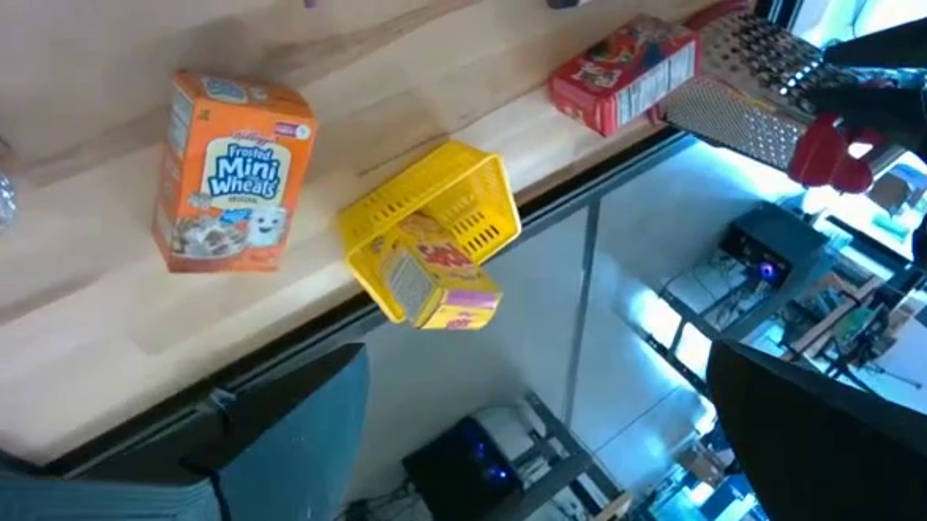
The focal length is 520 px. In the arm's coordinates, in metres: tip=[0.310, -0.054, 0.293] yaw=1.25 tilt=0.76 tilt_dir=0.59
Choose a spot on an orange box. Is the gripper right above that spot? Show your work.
Orange box: at (234, 168)
Going straight down, the gripper lands: above the image
Offset right in the image ≈ -0.019 m
Offset up in the image ≈ -0.085 m
Image right, in the arm's axes = (cos(yaw), sin(yaw)) = (cos(1.25), sin(1.25)) = (0.315, 0.949)
Image up, in the arm's axes = (-sin(yaw), cos(yaw)) = (-0.949, 0.315)
Move = offset right × image right + offset up × image up = -0.019 × (0.315, 0.949) + (-0.085) × (-0.949, 0.315) = (0.075, -0.045) m
New position = tip + move = (0.310, -0.054) + (0.075, -0.045) = (0.385, -0.099) m
Distance to move = √(0.075² + (-0.045)²) = 0.087 m
Lined up (within 0.02 m)? 0.087 ≥ 0.02, so no
